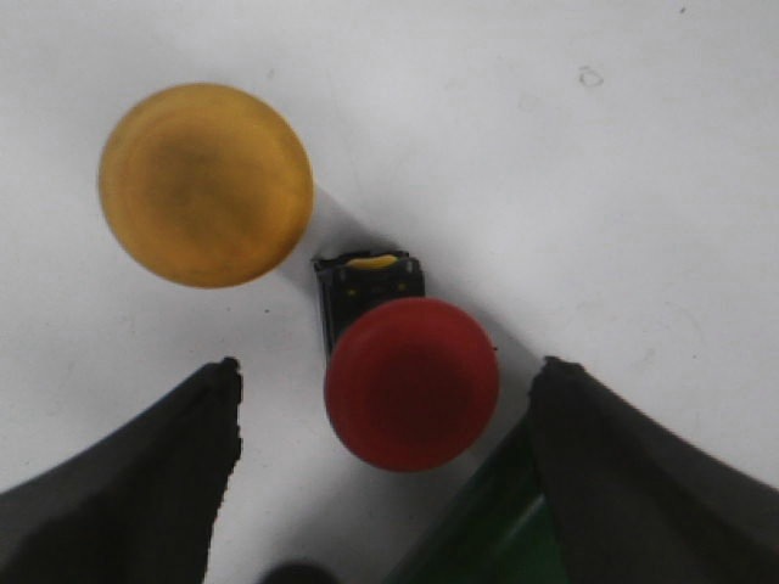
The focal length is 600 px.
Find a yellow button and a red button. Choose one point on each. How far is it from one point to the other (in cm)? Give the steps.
Yellow button: at (207, 181), depth ≈ 11.0 cm
Red button: at (412, 371), depth ≈ 12.7 cm
Gap across the image ≈ 5.4 cm
Depth gap = 12.7 - 11.0 = 1.7 cm
Distance = sqrt(gap across the image^2 + depth gap^2) = sqrt(5.4^2 + 1.7^2) = 5.7 cm
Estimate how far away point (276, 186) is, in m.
0.114
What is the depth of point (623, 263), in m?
0.220
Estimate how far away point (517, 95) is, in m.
0.200
